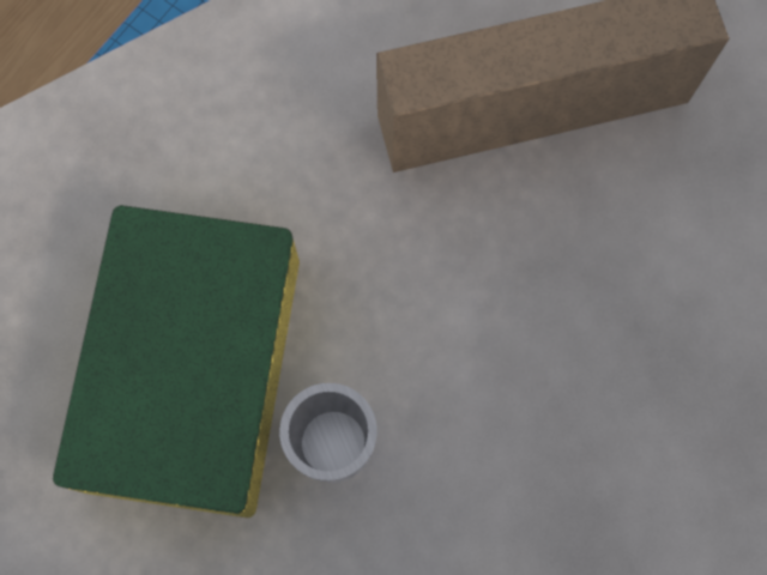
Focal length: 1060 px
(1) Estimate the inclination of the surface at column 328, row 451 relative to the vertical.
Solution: 90°
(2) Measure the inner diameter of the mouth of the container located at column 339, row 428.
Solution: 31 mm
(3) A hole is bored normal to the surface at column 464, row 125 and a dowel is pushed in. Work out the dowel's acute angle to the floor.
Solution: 0°
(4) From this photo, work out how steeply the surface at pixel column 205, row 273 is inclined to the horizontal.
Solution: 0°
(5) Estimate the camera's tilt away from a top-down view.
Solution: 15°
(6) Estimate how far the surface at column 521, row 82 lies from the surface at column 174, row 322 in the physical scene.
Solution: 167 mm
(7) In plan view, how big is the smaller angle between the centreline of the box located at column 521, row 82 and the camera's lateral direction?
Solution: 14°
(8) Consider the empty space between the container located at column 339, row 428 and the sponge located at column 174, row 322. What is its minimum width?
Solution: 8 mm
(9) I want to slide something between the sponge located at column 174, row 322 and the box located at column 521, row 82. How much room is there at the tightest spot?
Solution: 58 mm
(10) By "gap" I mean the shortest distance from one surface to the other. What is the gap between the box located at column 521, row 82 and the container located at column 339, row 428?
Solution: 105 mm
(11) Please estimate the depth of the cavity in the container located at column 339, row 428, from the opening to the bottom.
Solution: 39 mm
